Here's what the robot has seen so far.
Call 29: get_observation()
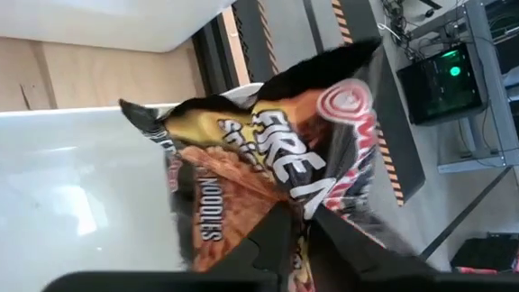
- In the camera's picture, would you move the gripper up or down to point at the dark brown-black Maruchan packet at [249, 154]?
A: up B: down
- A: up
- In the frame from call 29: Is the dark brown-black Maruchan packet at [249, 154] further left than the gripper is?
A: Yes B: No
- A: Yes
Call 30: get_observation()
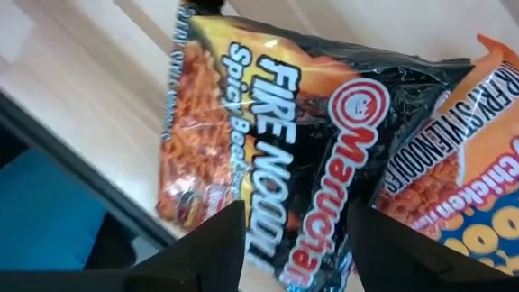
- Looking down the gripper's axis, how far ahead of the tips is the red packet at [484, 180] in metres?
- 0.017 m.
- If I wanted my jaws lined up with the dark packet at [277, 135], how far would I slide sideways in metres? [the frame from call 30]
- 0.009 m to the left.
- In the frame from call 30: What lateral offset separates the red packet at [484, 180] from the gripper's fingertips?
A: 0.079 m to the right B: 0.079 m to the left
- A: 0.079 m to the right
